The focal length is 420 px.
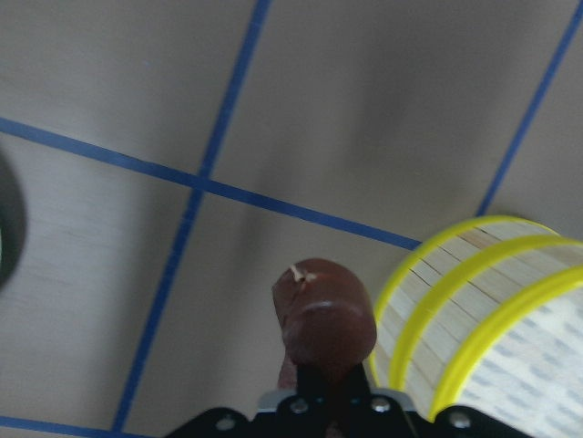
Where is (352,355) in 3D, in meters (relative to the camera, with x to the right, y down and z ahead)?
(0.019, 0.044, 0.138)

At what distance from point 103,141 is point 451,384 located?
0.953 feet

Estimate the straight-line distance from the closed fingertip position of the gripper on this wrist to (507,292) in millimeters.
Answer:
169

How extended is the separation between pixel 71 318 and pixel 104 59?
0.652 ft

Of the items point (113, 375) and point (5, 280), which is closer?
point (5, 280)

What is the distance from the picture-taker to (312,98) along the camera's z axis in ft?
1.065

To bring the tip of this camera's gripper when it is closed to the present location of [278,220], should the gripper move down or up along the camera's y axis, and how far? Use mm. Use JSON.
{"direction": "up", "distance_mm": 58}

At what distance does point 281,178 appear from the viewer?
0.338 meters

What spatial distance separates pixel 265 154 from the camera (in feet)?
1.081

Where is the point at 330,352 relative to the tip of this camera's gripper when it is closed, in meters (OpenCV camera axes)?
(-0.001, -0.015, -0.023)

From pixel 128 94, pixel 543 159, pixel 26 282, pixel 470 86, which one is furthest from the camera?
pixel 543 159

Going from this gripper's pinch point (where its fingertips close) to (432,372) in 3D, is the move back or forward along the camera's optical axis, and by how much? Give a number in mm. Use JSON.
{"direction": "forward", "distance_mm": 122}

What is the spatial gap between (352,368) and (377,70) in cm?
25.6

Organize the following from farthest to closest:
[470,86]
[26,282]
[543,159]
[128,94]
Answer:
1. [543,159]
2. [470,86]
3. [26,282]
4. [128,94]

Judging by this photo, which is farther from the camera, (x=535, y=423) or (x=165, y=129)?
(x=535, y=423)

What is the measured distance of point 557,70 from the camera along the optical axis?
357mm

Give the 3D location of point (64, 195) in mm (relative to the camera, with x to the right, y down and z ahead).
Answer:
(-168, -18, 309)

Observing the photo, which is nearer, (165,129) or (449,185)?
(165,129)

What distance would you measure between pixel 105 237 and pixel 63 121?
0.290 ft

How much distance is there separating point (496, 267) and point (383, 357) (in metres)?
0.112

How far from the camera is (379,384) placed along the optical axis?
0.345m

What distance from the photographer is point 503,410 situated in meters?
0.336

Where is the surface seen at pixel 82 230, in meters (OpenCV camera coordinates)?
(-0.159, 0.007, 0.318)

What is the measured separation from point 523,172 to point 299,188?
20.6 cm

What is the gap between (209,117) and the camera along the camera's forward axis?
0.313 metres

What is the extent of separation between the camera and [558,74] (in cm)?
35.9

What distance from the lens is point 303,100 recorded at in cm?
32.4
